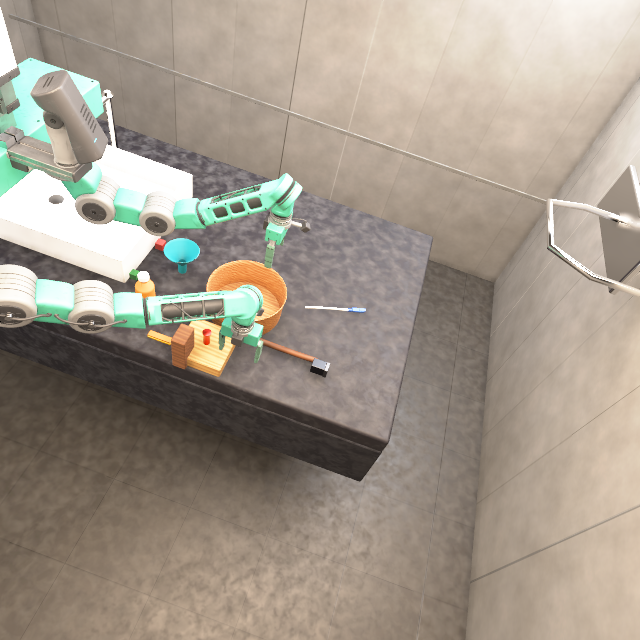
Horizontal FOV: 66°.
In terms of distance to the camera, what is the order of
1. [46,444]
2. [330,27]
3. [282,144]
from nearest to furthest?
[46,444] → [330,27] → [282,144]

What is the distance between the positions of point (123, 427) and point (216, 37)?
2100mm

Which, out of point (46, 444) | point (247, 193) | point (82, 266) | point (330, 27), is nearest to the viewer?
point (247, 193)

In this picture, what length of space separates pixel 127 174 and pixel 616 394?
1985mm

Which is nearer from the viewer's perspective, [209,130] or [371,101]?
[371,101]

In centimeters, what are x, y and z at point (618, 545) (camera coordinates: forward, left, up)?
(135.7, -81.8, -61.8)

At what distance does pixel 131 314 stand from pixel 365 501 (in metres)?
1.528

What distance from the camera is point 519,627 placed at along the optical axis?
1676 millimetres

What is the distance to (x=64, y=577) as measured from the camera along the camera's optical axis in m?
1.876

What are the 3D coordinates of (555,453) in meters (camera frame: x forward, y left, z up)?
(1.842, -0.876, -0.497)

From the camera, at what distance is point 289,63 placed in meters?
2.683

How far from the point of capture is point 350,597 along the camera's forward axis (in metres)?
2.026

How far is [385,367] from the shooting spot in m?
1.710

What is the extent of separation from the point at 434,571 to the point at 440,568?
3.2cm

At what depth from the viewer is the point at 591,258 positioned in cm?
211.0

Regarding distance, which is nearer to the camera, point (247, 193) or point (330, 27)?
point (247, 193)

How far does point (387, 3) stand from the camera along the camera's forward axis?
2346mm

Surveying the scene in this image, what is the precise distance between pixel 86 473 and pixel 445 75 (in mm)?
2531

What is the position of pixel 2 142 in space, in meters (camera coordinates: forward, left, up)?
(0.957, 0.613, 0.343)

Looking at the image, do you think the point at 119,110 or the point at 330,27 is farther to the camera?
the point at 119,110

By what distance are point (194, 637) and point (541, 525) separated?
1336 millimetres

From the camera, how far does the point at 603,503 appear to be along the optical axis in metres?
1.479

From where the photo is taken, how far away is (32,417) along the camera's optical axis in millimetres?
2217
